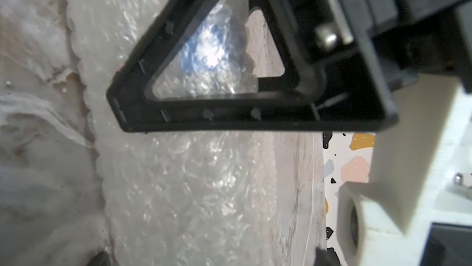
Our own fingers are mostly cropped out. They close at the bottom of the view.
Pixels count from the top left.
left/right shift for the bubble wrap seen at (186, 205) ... Left 1 centimetre
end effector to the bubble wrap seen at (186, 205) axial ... 1 centimetre
